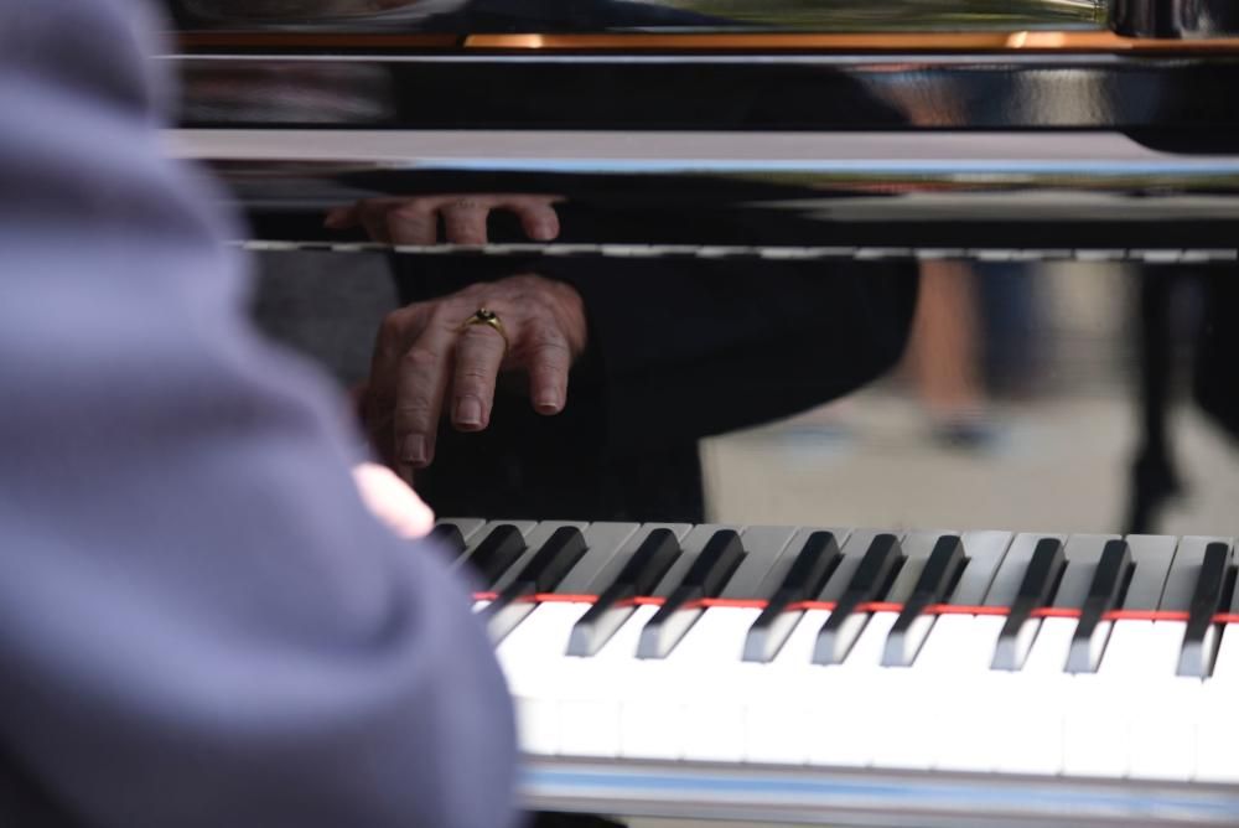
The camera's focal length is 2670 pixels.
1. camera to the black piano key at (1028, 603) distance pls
approx. 104.2 cm
